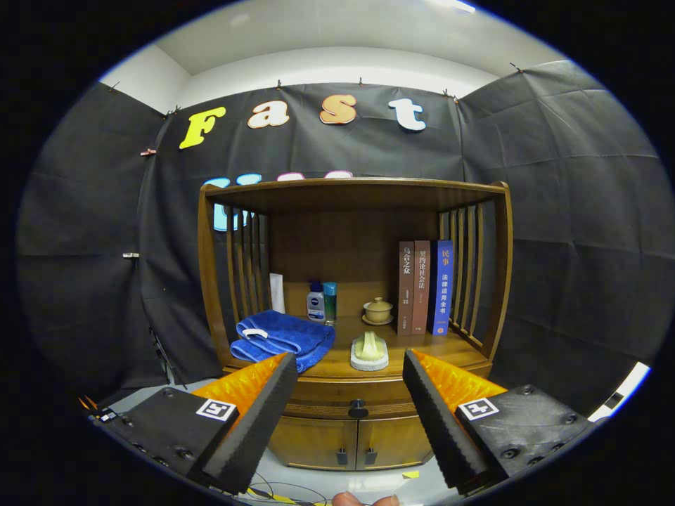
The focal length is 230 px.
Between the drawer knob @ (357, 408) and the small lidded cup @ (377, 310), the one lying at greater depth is the small lidded cup.
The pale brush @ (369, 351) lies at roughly 388mm from the camera.
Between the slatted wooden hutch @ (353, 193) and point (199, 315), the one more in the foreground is the slatted wooden hutch @ (353, 193).
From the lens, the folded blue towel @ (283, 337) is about 420mm away.
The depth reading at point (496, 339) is 328mm.
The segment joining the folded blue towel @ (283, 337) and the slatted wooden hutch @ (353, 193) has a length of 351mm.
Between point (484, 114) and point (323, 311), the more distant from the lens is point (484, 114).
